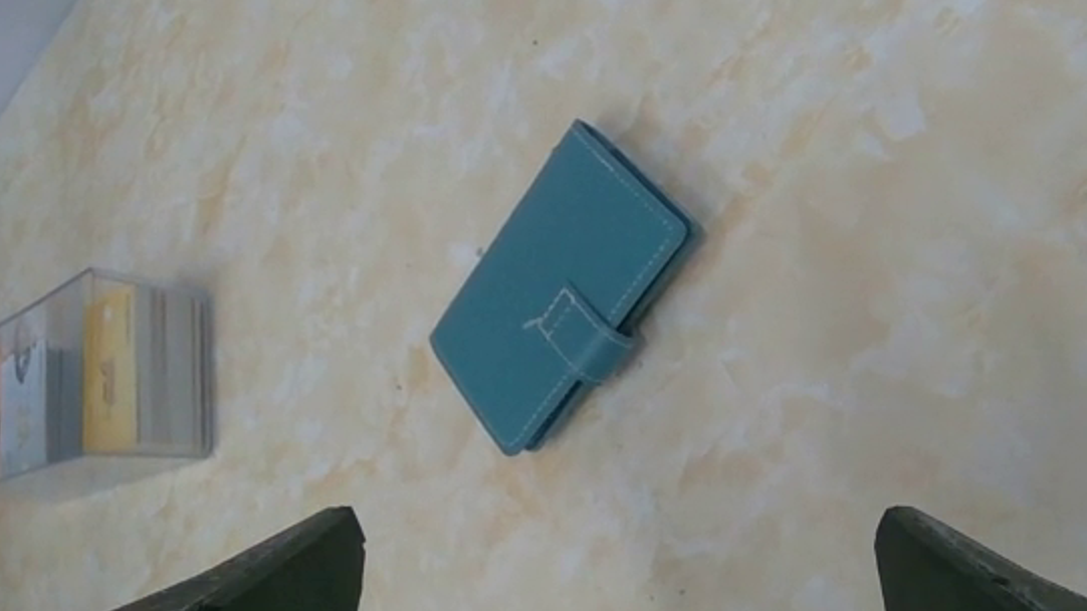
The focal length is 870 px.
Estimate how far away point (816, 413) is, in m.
0.272
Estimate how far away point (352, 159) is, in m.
0.417
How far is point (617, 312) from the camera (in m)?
0.290
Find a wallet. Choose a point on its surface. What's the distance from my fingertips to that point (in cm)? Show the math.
Where the fingertips would meet: pixel (618, 520), depth: about 14.9 cm
Wallet: pixel (531, 338), depth: about 31.1 cm
Forward = object depth - fingertip depth = 31.1 - 14.9 = 16.2 cm
Right of the fingertips: about -3.5 cm
Down from the fingertips: about -4.2 cm
Total distance = sqrt(forward^2 + right^2 + down^2) = sqrt(16.2^2 + (-3.5)^2 + (-4.2)^2) = 17.1 cm
